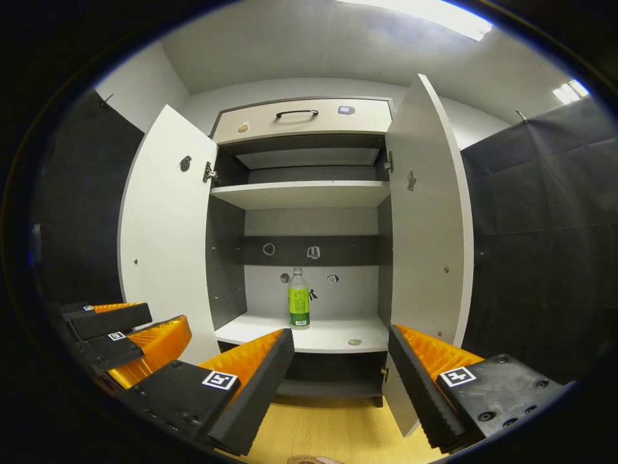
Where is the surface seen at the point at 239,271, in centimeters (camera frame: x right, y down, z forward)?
(-25.2, 15.8, 70.0)

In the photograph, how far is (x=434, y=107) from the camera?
19.4 centimetres

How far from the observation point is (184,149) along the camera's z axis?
0.374m

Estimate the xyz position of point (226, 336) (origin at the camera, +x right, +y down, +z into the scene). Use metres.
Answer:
(-0.240, 0.319, 0.470)

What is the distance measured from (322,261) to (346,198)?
0.270m

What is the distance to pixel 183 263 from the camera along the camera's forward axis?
1.308 feet

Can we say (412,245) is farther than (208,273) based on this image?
No

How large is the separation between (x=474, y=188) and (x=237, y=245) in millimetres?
1228

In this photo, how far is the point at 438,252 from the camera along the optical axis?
228 mm

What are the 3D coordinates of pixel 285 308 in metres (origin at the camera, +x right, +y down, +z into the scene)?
(-0.093, 0.317, 0.710)

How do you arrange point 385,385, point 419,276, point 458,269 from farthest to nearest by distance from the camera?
point 385,385 > point 419,276 > point 458,269

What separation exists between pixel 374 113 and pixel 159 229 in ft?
1.975

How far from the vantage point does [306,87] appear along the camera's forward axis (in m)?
1.434

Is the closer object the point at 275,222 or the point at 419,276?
the point at 419,276

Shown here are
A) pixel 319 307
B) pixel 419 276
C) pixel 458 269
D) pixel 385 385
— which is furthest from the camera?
pixel 319 307

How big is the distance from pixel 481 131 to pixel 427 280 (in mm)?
2295

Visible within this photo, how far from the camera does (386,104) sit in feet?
1.493

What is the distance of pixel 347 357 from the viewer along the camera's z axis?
0.664m

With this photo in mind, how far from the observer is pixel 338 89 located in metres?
1.410

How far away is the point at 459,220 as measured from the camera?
0.179 m

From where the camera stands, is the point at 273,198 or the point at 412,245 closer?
the point at 412,245

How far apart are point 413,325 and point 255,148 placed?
633 millimetres

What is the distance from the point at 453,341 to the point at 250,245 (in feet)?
2.307
